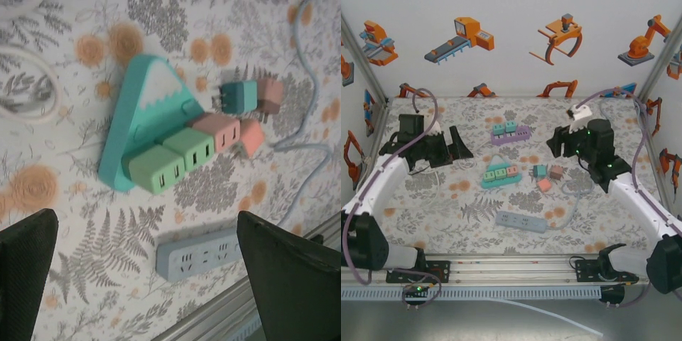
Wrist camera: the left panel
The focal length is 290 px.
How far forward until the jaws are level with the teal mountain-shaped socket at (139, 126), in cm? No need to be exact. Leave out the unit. 14
